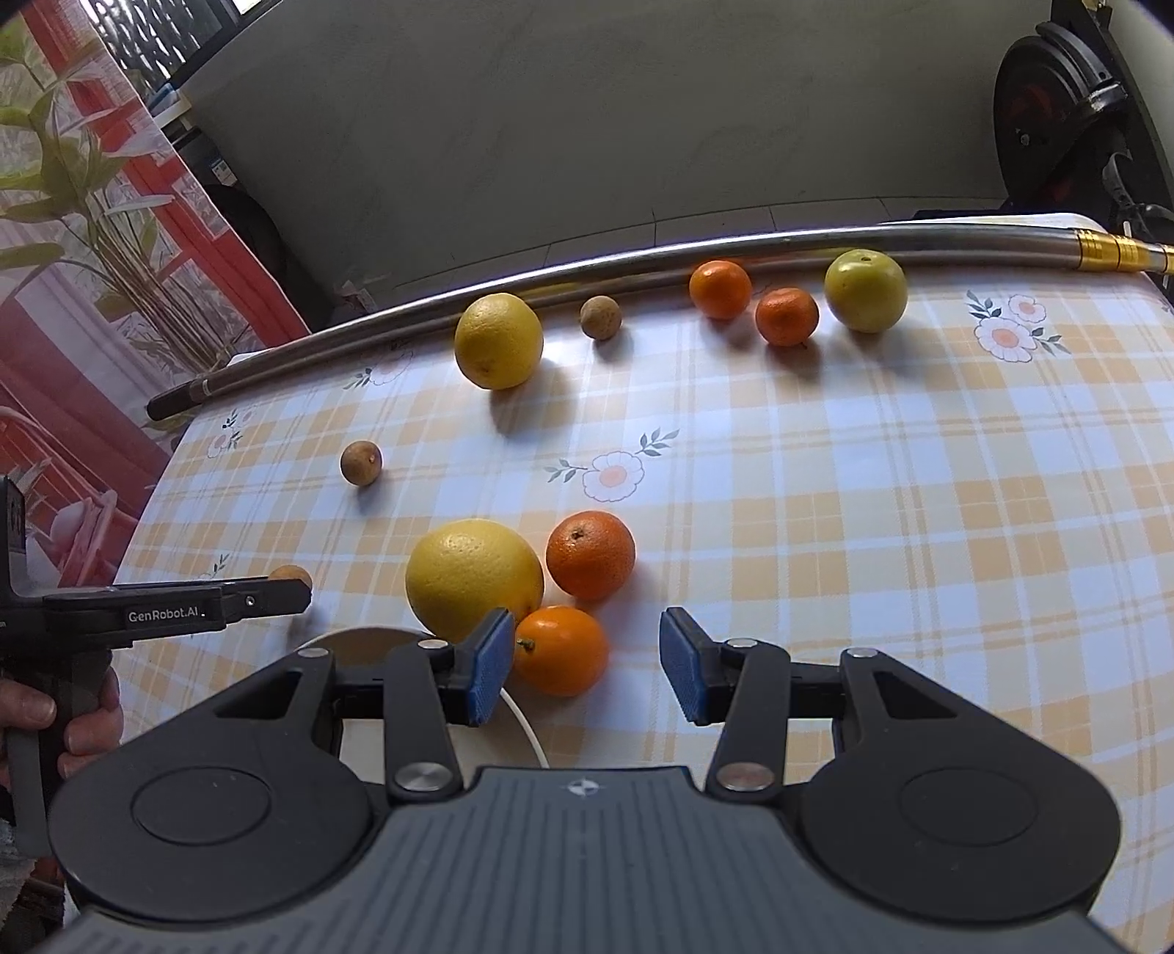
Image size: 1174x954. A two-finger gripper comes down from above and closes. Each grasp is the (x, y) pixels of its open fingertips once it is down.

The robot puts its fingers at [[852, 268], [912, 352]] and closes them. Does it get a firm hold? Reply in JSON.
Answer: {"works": true}

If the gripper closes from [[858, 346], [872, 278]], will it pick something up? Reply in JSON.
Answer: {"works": true}

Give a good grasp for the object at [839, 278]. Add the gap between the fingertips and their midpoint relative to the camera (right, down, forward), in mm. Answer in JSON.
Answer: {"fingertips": [[806, 299], [915, 298]], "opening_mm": 66, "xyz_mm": [158, -106, 271]}

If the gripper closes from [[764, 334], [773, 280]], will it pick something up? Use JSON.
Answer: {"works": false, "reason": "slips"}

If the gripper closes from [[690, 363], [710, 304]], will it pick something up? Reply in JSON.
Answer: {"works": false, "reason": "finger_hits_object"}

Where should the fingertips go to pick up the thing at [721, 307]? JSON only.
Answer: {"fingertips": [[688, 299], [761, 308]]}

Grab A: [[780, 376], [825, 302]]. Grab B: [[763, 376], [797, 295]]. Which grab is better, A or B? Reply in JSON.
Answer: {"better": "B", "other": "blocked"}

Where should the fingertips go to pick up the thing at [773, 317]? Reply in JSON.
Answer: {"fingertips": [[749, 325], [829, 343]]}

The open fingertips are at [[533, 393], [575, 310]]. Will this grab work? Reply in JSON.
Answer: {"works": false, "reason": "misses"}

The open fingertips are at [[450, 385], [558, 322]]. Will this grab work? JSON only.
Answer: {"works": true}

